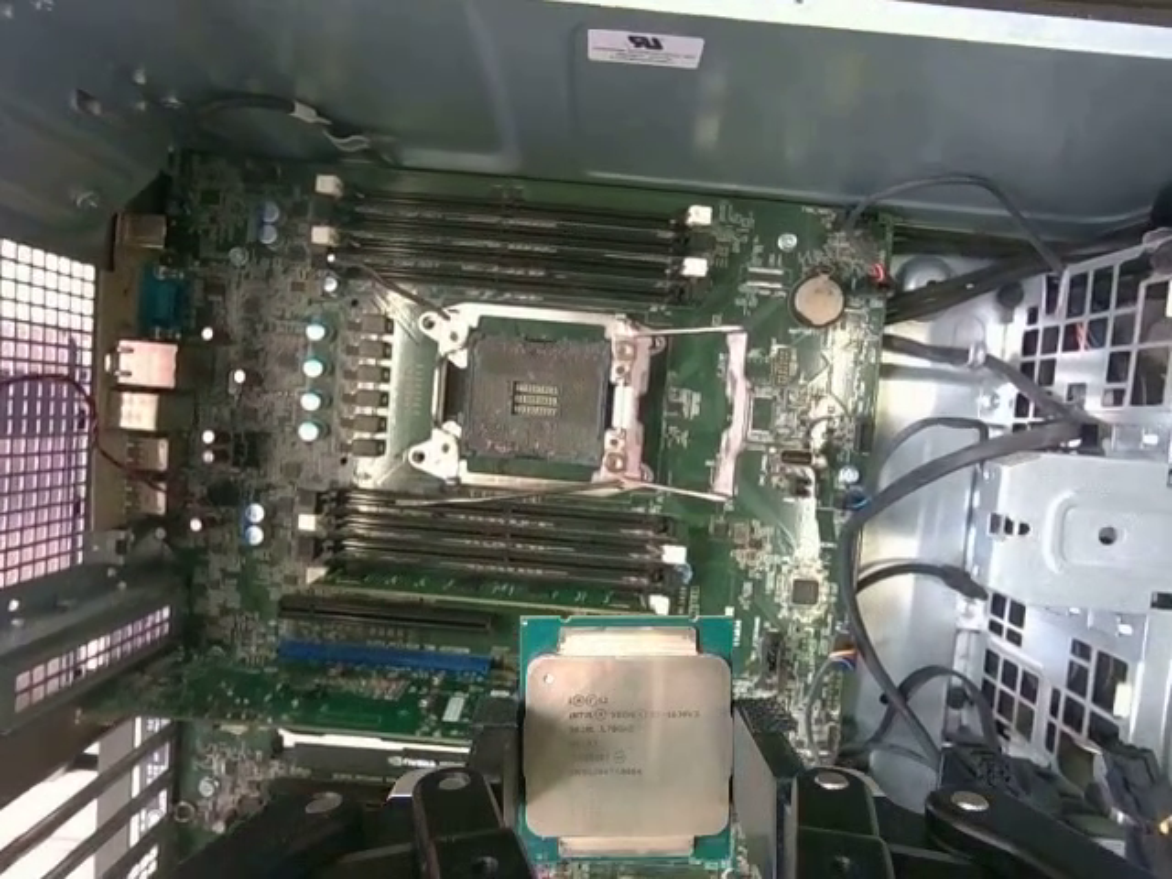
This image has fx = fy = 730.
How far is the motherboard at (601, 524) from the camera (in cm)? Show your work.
Real span: about 28.2 cm
Opposite edges: (181, 488), (834, 544)
Span in the image = sqrt((834 - 181)^2 + (544 - 488)^2) = 655 px
Depth = focal length * real span / span in the image = 730 * 28.2 / 655 = 31.4 cm
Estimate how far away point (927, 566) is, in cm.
31.6
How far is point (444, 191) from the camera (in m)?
0.304
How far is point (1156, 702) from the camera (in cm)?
23.4
